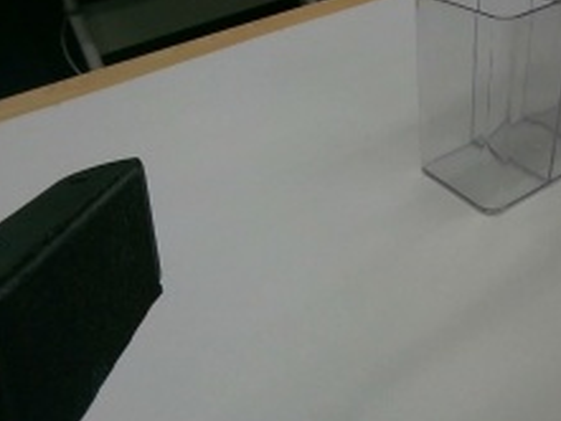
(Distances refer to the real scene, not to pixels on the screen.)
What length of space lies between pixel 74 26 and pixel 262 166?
5.081 feet

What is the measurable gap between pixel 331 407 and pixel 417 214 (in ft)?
0.39

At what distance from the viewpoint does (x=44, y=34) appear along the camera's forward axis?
182.9cm

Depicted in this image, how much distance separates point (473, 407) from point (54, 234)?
17.0cm

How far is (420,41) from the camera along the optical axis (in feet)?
0.86

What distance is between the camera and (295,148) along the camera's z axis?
1.181 ft

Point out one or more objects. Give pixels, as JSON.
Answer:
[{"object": "clear divided acrylic holder", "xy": [541, 79]}]

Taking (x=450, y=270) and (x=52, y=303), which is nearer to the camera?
(x=52, y=303)

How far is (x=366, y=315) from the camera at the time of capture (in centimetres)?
23.9

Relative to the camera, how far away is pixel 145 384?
0.773 ft

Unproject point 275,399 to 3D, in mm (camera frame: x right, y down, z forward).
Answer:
(-1, 73, 216)

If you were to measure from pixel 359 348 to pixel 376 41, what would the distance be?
0.33 meters

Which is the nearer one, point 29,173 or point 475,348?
point 475,348

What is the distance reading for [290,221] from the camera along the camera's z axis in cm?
30.1

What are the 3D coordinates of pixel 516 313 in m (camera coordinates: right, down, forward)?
(0.100, 0.044, 0.223)

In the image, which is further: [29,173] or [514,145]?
[29,173]

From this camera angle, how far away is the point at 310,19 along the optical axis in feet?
1.93

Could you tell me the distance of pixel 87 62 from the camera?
6.147 feet
